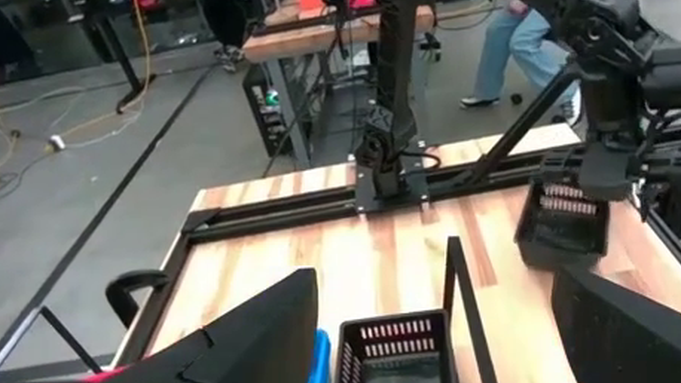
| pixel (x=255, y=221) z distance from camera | 0.87 meters |
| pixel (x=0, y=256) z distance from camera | 2.76 meters |
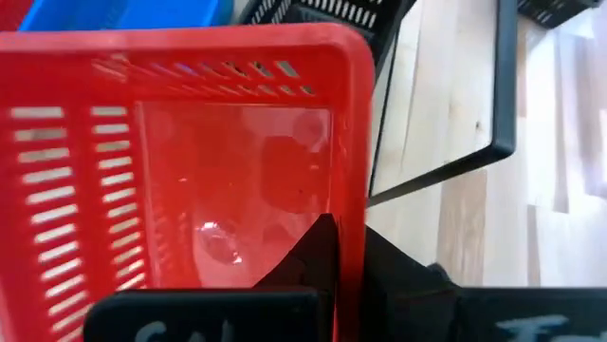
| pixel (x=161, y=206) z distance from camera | 0.18 meters |
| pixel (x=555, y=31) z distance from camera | 0.38 meters |
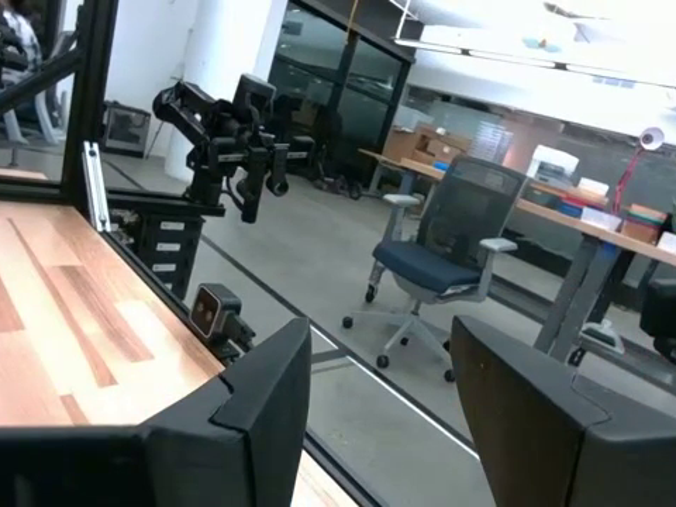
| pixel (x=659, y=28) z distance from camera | 4.43 meters |
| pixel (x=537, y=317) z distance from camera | 3.80 meters |
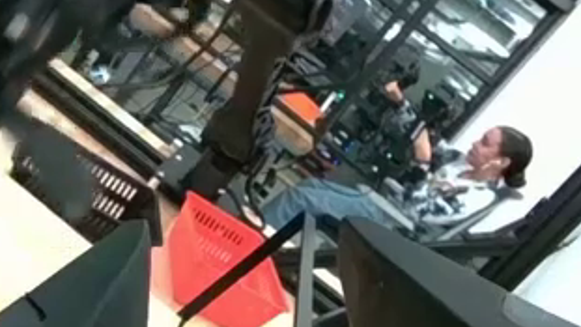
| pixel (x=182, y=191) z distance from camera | 0.78 meters |
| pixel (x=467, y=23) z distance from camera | 4.92 meters |
